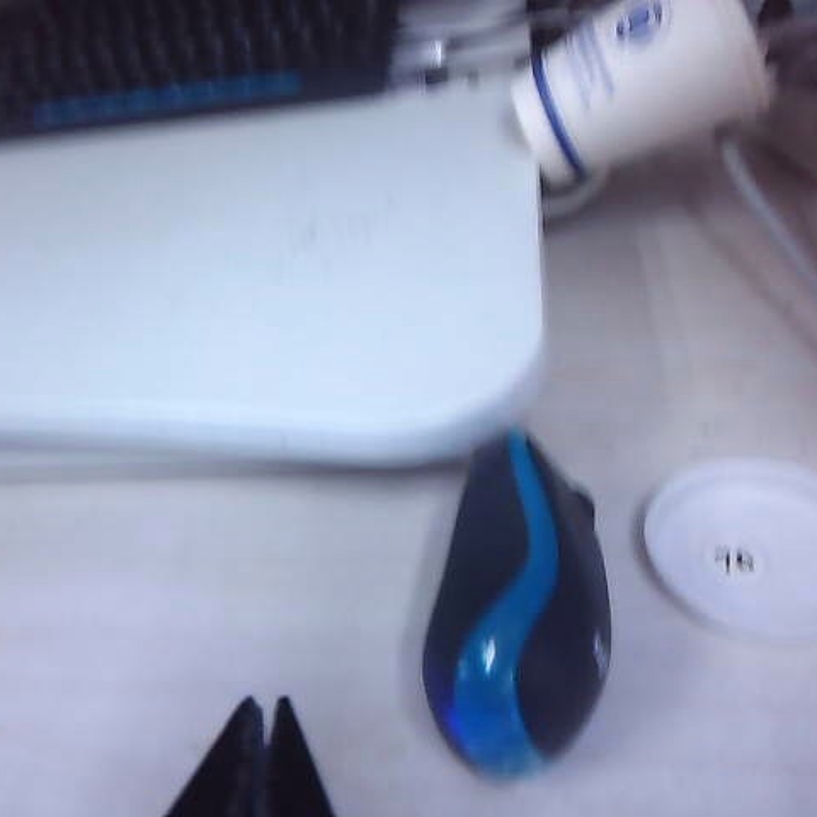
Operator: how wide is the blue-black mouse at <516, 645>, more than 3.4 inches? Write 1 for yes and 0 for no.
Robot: 0
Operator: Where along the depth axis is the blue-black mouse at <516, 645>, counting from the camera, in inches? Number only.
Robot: 7.2
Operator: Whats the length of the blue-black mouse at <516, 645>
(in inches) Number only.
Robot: 3.1
